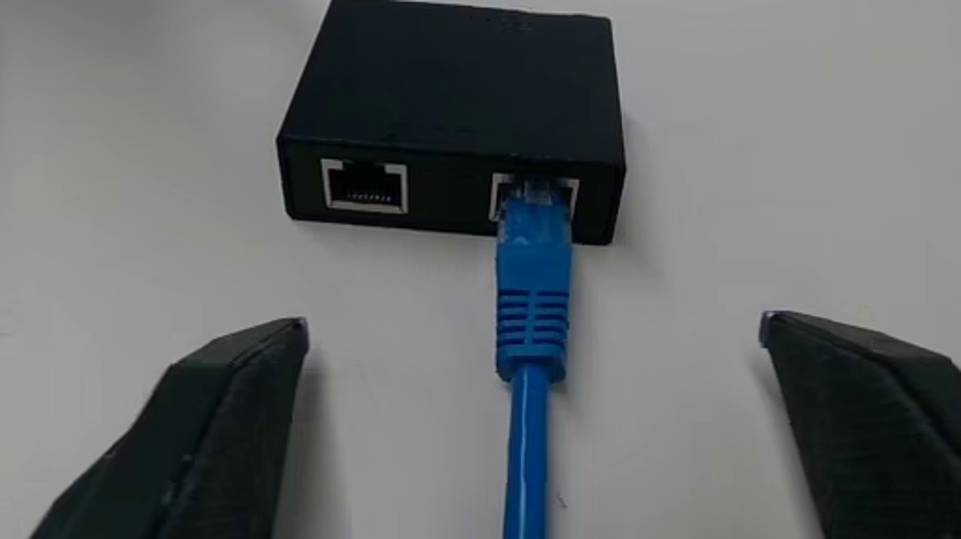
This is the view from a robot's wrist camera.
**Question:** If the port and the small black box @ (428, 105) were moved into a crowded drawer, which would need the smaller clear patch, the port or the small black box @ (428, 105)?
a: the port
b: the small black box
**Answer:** a

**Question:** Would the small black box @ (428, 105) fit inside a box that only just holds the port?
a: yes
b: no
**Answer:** b

